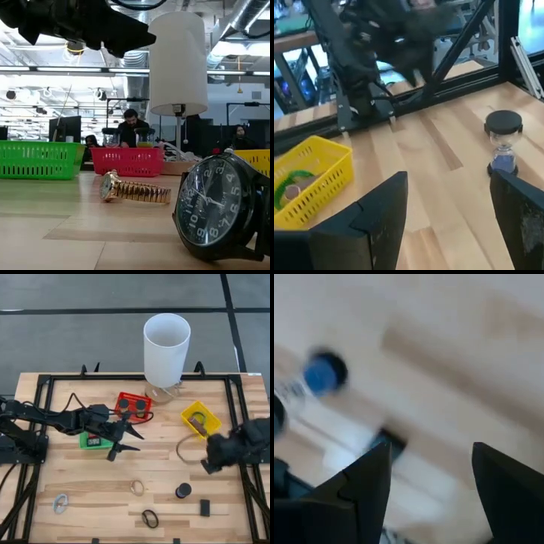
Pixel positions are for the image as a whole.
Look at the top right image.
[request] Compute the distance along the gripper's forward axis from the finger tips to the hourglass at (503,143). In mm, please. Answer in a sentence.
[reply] In the pointing direction, the distance still to close between the jaws and the hourglass at (503,143) is 213 millimetres.
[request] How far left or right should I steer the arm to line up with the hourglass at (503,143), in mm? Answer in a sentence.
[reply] To be in line with the hourglass at (503,143), the fingertips should slide 90 millimetres right.
